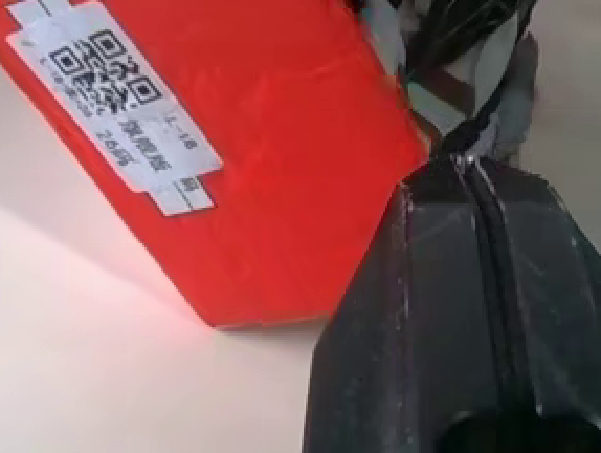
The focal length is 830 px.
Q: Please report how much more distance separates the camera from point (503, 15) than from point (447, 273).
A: 15.1 cm
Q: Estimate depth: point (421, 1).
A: 22.3 cm
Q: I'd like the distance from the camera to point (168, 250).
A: 21.9 cm
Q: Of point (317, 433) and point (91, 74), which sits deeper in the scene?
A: point (91, 74)
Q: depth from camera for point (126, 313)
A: 24.0 cm
